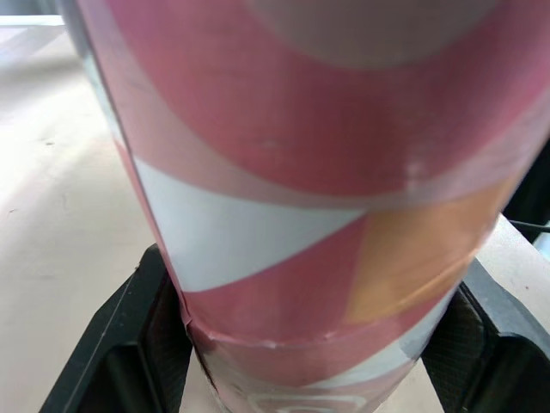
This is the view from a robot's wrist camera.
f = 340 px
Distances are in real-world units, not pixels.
The estimated distance from point (525, 249) to point (158, 286) is 14.9 centimeters.
From where the picture was taken, point (136, 274) is about 6.8 centimeters away.
The vector from point (136, 274) to point (369, 354) has a length of 4.8 centimeters.
